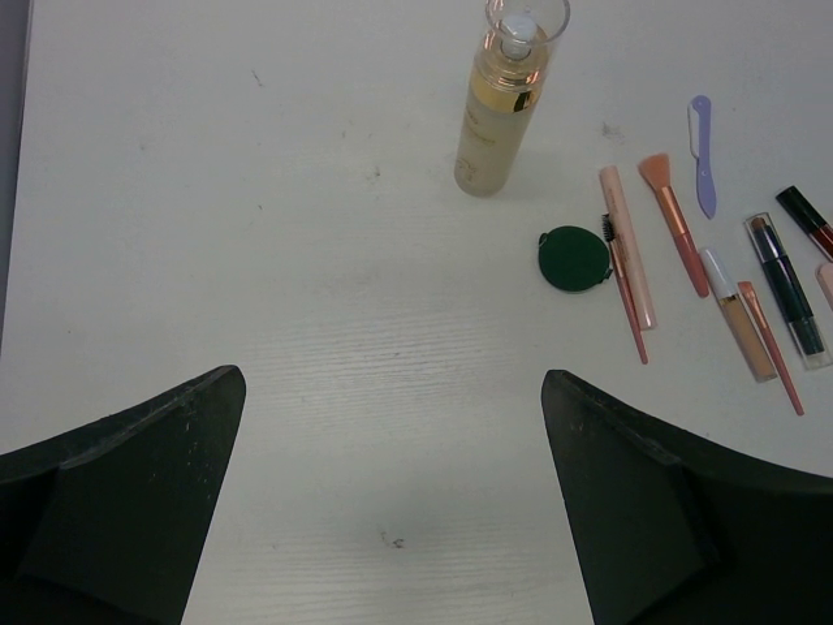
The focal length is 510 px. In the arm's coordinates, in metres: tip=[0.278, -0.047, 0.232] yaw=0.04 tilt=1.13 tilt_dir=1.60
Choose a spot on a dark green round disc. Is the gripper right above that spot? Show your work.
Dark green round disc: at (574, 259)
Spot straight below the gripper: (397, 420)
Gap right in the picture ≈ 0.131 m
Gap up in the picture ≈ 0.118 m
Picture right, in the arm's axes = (cos(yaw), sin(yaw)) = (cos(0.04), sin(0.04)) = (0.999, 0.040)
Picture up, in the arm's axes = (-sin(yaw), cos(yaw)) = (-0.040, 0.999)
Move = gap right · picture right + gap up · picture up = 0.131 · (0.999, 0.040) + 0.118 · (-0.040, 0.999) = (0.126, 0.123) m
New position = tip + move = (0.278, -0.047) + (0.126, 0.123) = (0.404, 0.076) m
Length of the move = √(0.126² + 0.123²) = 0.176 m
Lined up (within 0.02 m)? 0.176 ≥ 0.02, so no
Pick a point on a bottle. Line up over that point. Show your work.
Bottle: at (513, 57)
Spot straight below the gripper: (397, 420)
Gap right in the picture ≈ 0.058 m
Gap up in the picture ≈ 0.174 m
Picture right, in the arm's axes = (cos(yaw), sin(yaw)) = (cos(0.04), sin(0.04)) = (0.999, 0.040)
Picture up, in the arm's axes = (-sin(yaw), cos(yaw)) = (-0.040, 0.999)
Move = gap right · picture right + gap up · picture up = 0.058 · (0.999, 0.040) + 0.174 · (-0.040, 0.999) = (0.051, 0.176) m
New position = tip + move = (0.278, -0.047) + (0.051, 0.176) = (0.329, 0.129) m
Length of the move = √(0.051² + 0.176²) = 0.183 m
Lined up to begin with (within 0.02 m)? 0.183 ≥ 0.02, so no
